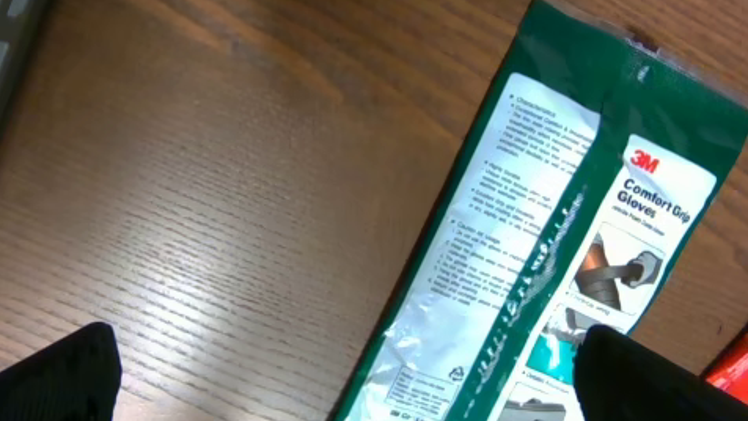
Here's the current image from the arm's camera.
Scanning this image left to right, as in English, would you reach the long green pack before or after the centre?
A) after B) before
-> A
If the robot collected items in top-down order as shown in the photo, which of the long green pack or the packet at pixel [745, 373] would be collected later?
A) the long green pack B) the packet
-> B
If a robot misplaced the long green pack onto the packet at pixel [745, 373]'s location, which direction in the image fixes it, left or right?
A) left B) right
-> A
To back off from the packet at pixel [745, 373], should the gripper head right or left in the camera's view?
A) left B) right
-> A
